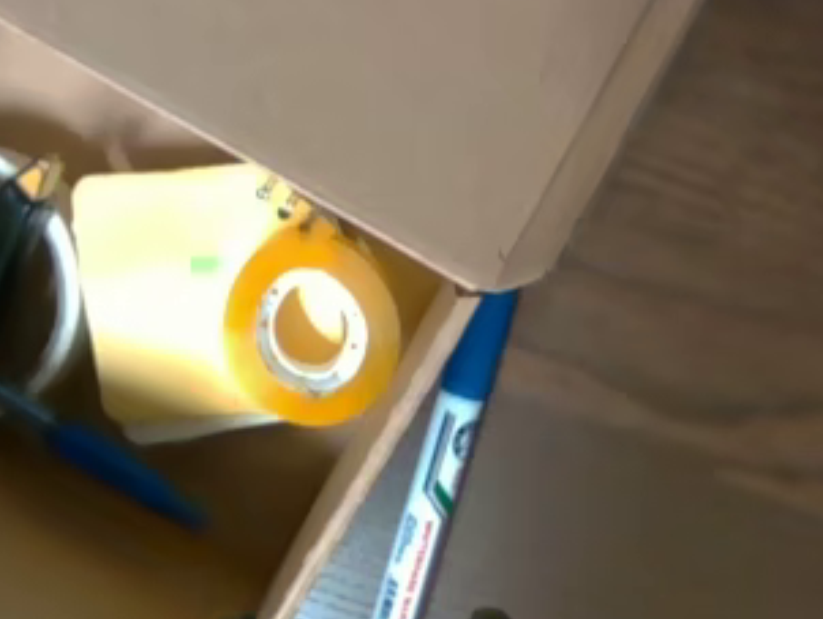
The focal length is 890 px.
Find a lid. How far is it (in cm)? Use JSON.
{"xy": [404, 28], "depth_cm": 19.3}
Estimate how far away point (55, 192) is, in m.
0.28
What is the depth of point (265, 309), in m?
0.26
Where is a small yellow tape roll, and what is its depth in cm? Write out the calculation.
Location: (314, 377)
Opposite edges: (267, 243), (354, 416)
Apparent size = √((354 − 267)² + (416 − 243)²) = 194 px
True size ≈ 5.7 cm
Distance = focal length × true size ÷ apparent size = 890 × 5.7 ÷ 194 = 26.1 cm
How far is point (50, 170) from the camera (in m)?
0.28
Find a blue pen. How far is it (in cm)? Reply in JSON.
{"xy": [470, 372], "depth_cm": 28.0}
